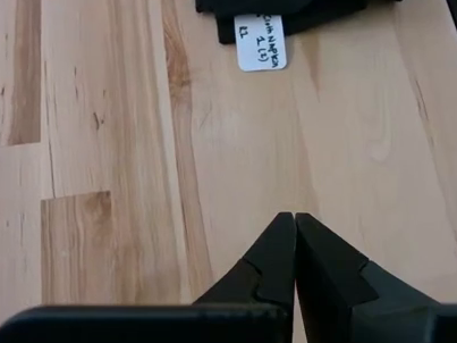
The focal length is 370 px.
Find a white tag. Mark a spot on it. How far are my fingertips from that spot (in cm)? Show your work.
Where the fingertips would meet: pixel (300, 232), depth ≈ 11.0 cm
White tag: pixel (257, 27), depth ≈ 27.1 cm
Forward = object depth - fingertip depth = 27.1 - 11.0 = 16.1 cm
Right of the fingertips ≈ -1.6 cm
Down from the fingertips ≈ -12.2 cm
Total distance = √(forward² + right² + down²) = √(16.1² + (-1.6)² + (-12.2)²) = 20.3 cm
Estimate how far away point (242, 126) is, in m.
0.255
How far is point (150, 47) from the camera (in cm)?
26.7
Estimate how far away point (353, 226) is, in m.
0.240
